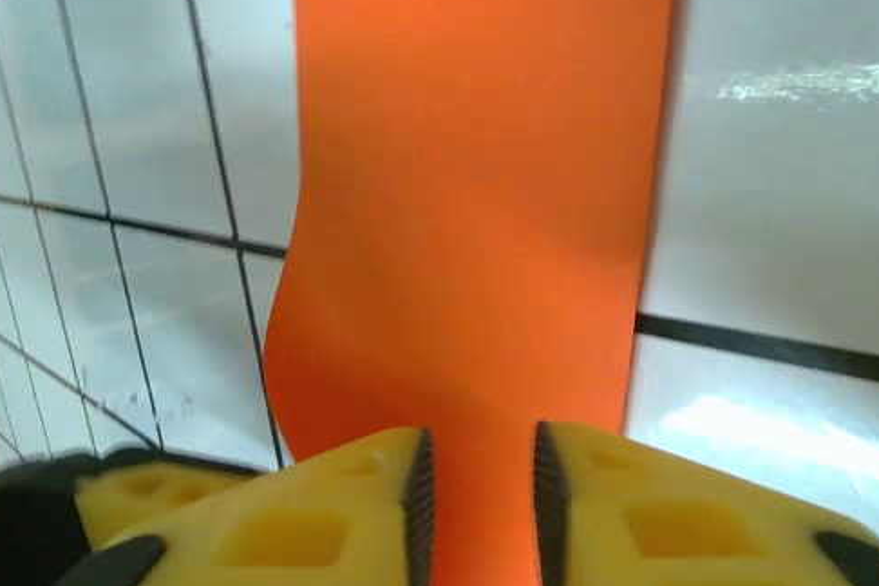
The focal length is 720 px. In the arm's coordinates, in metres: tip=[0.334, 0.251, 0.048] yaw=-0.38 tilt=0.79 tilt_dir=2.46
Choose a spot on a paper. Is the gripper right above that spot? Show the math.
Paper: at (491, 66)
Spot straight below the gripper: (637, 361)
Gap right in the picture ≈ -0.031 m
Gap up in the picture ≈ 0.047 m
Picture right, in the arm's axes = (cos(yaw), sin(yaw)) = (cos(-0.38), sin(-0.38)) = (0.929, -0.371)
Picture up, in the arm's axes = (-sin(yaw), cos(yaw)) = (0.371, 0.929)
Move = gap right × picture right + gap up × picture up = -0.031 × (0.929, -0.371) + 0.047 × (0.371, 0.929) = (-0.011, 0.055) m
Target = tip + move = (0.334, 0.251) + (-0.011, 0.055) = (0.323, 0.306) m
Length of the move = √((-0.011)² + 0.055²) = 0.056 m
Lined up (within 0.02 m)? 0.056 ≥ 0.02, so no
